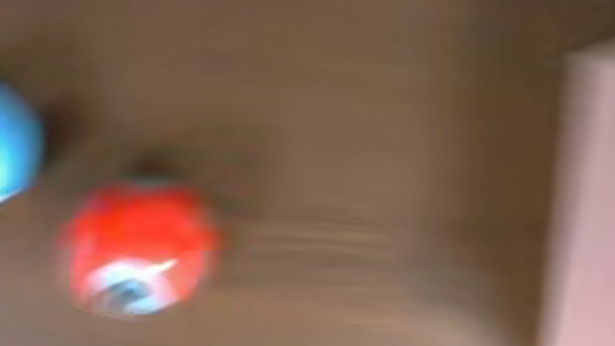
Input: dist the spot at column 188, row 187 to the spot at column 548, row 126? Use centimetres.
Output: ~18.6 cm
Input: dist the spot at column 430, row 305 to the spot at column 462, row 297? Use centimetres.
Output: ~1.8 cm
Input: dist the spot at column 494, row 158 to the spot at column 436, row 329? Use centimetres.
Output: ~9.4 cm
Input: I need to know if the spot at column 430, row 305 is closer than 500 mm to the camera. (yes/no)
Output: yes
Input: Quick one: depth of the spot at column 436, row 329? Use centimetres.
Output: ~32.6 cm
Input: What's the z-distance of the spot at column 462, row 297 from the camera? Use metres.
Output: ~0.327 m
